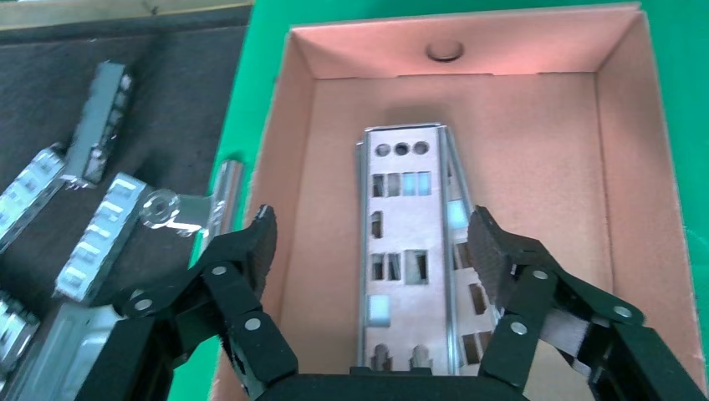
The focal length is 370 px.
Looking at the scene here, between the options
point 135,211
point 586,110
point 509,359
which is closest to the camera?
point 509,359

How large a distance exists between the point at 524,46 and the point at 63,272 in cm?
42.6

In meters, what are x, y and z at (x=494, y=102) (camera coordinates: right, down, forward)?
(0.093, -0.069, 0.242)

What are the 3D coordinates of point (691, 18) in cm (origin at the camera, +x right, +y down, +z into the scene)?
(21.4, -11.9, 23.1)

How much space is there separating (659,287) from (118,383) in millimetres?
211

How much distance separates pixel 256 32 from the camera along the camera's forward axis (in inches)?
11.89

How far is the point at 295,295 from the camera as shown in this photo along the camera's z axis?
233mm

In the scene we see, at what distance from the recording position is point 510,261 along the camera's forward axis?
0.400 ft

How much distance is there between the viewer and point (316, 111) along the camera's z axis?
10.55 inches

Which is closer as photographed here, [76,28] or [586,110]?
[586,110]

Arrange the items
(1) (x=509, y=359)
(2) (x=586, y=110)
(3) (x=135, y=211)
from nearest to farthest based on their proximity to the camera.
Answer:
(1) (x=509, y=359), (2) (x=586, y=110), (3) (x=135, y=211)

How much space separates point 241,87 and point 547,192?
9.24 inches

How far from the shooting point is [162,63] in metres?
0.41

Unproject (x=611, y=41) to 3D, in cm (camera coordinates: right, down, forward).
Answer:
(14.7, -9.4, 20.7)

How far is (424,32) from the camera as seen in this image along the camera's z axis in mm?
211

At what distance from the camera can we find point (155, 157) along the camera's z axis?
1.223 feet

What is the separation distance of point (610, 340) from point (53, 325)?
412 millimetres

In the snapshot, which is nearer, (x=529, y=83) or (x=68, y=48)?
(x=529, y=83)

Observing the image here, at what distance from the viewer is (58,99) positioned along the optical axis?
1.390 ft

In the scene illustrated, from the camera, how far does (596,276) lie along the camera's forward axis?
20.1 centimetres

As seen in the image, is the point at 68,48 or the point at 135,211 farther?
the point at 68,48

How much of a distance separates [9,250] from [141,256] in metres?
0.16

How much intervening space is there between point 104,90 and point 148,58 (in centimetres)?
6.3
